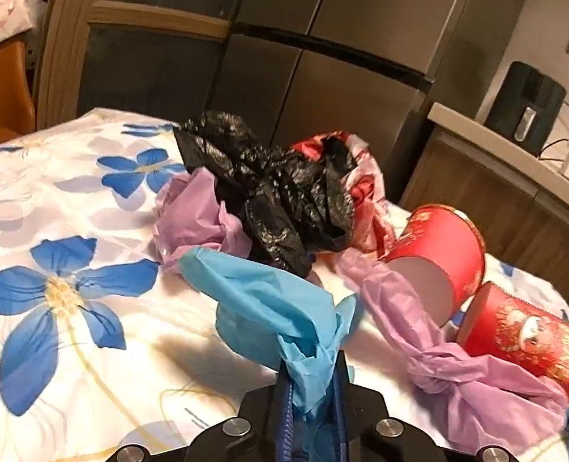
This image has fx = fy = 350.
Need depth of the surface at (x=172, y=183) from the camera. Report lengths in inches. 8.4 in
Need depth of the floral bench at (x=34, y=234) from the camera. Report lengths in inches. 6.5 in
Need depth of the crumpled blue glove at (x=272, y=307) from the camera. Report lengths in inches. 4.3 in
Need depth of the surface at (x=140, y=12) from the camera. Report lengths in inches. 32.8 in
Need depth of the surface at (x=127, y=11) from the camera. Report lengths in inches. 31.5 in
Need depth of the black bag at (x=278, y=200) from the camera. Report lengths in inches. 6.9 in
How far from the black bag at (x=278, y=200) is the crumpled blue glove at (x=272, y=307)? Report lengths in inches. 3.0 in
